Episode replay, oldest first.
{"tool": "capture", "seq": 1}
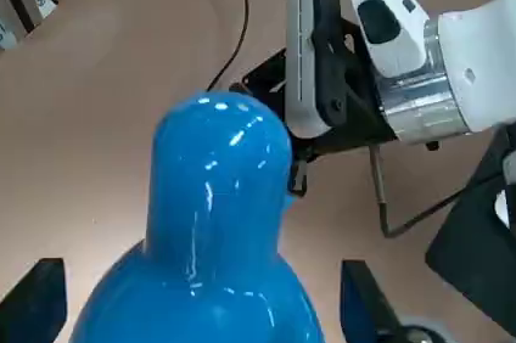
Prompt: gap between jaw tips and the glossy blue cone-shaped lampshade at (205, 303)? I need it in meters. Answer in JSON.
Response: {"answer_m": 0.021}

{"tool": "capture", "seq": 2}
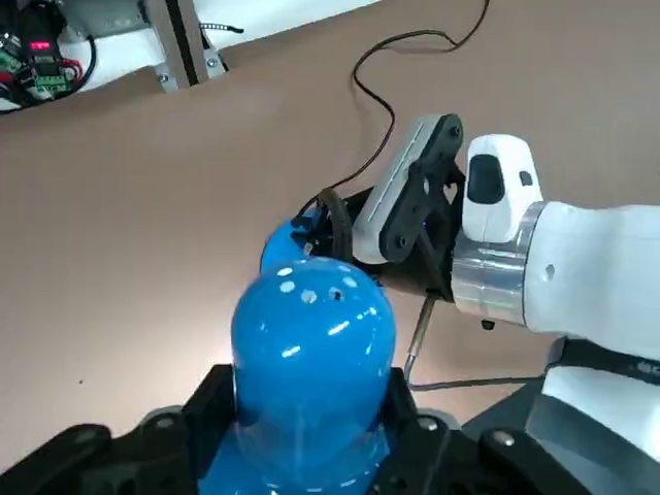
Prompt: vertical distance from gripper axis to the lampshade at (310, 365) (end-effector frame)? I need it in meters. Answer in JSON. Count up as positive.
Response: {"up_m": 0.023}

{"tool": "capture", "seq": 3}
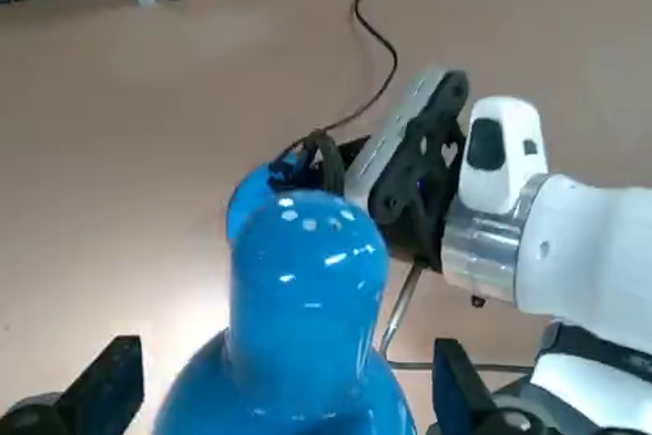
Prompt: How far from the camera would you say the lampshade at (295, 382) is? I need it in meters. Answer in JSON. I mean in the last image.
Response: {"answer_m": 0.124}

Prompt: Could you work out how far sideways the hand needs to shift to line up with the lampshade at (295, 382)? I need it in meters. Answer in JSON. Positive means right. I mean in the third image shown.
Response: {"right_m": 0.003}

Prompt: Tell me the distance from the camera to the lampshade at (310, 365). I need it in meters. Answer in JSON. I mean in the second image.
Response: {"answer_m": 0.115}

